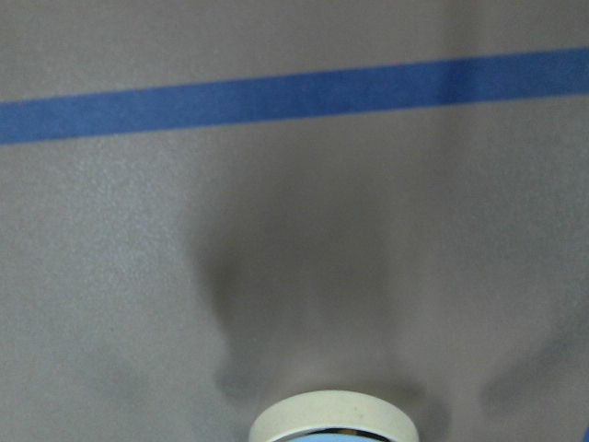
Which is nearer to us in this shot, point (221, 41) or point (578, 299)?
A) point (221, 41)
B) point (578, 299)
A) point (221, 41)
